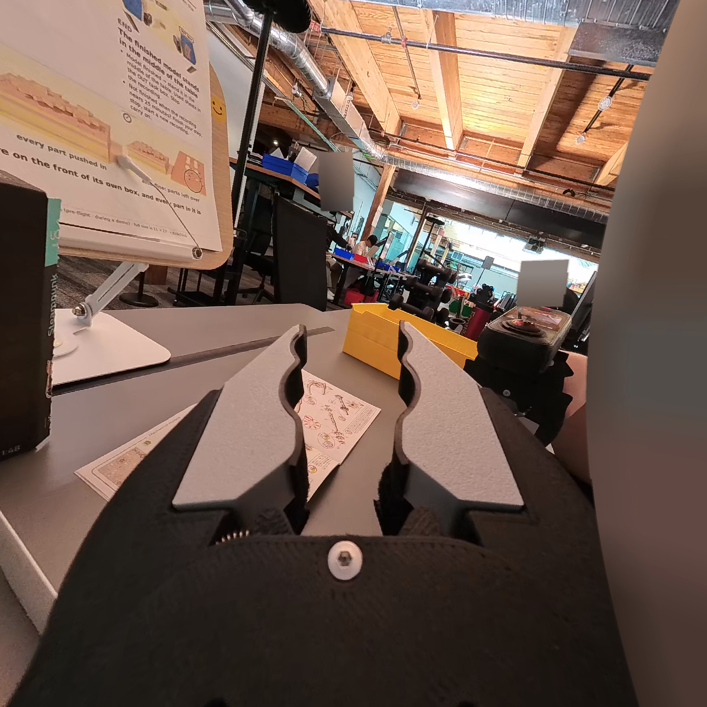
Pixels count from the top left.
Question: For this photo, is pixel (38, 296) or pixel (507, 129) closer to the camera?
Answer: pixel (38, 296)

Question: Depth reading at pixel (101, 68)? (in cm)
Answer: 24.1

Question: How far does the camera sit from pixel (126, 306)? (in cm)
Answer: 214.6

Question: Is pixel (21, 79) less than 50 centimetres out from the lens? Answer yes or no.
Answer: Yes.

